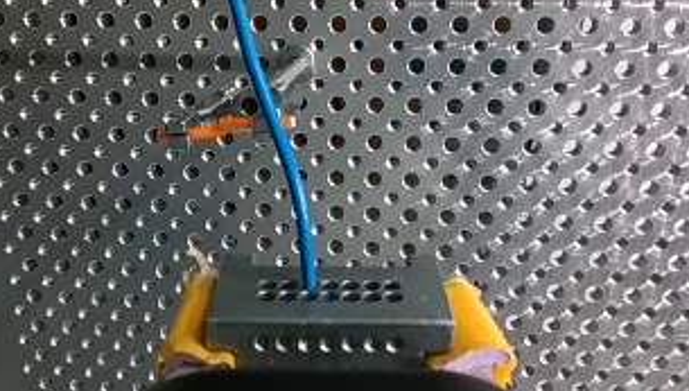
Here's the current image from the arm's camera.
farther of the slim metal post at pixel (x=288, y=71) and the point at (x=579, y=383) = point at (x=579, y=383)
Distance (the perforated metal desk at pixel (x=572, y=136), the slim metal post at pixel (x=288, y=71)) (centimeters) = 15
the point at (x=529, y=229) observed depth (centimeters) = 36
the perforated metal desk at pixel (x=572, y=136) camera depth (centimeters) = 35
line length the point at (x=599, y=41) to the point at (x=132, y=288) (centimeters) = 28
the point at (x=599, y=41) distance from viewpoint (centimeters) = 33
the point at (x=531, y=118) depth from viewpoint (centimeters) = 35
